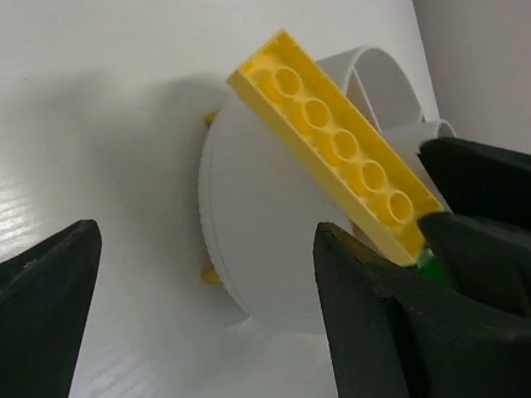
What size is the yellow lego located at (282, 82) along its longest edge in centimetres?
9.3 centimetres
